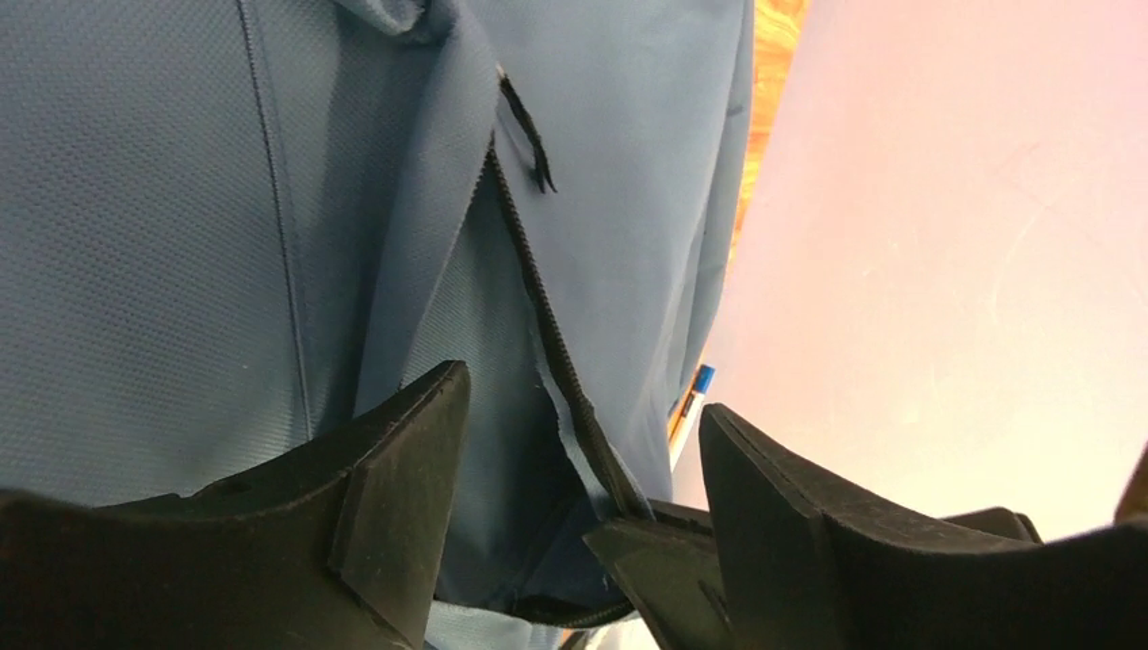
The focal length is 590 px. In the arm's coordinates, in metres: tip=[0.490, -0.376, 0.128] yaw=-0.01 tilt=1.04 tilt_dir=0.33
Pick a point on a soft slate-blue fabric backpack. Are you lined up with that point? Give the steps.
Soft slate-blue fabric backpack: pixel (272, 155)
Spot straight below the gripper: (459, 351)
Offset right in the image ≈ -0.034 m
Offset up in the image ≈ 0.064 m
Image right, in the arm's axes = (cos(yaw), sin(yaw)) = (cos(-0.01), sin(-0.01)) = (1.000, -0.010)
Image up, in the arm's axes = (-sin(yaw), cos(yaw)) = (0.010, 1.000)
Move = offset right × image right + offset up × image up = -0.034 × (1.000, -0.010) + 0.064 × (0.010, 1.000) = (-0.033, 0.064) m
Goal = tip + move = (0.490, -0.376) + (-0.033, 0.064) = (0.457, -0.312) m
Distance to move = √((-0.033)² + 0.064²) = 0.072 m
Lined up (within 0.02 m)? 0.072 ≥ 0.02, so no
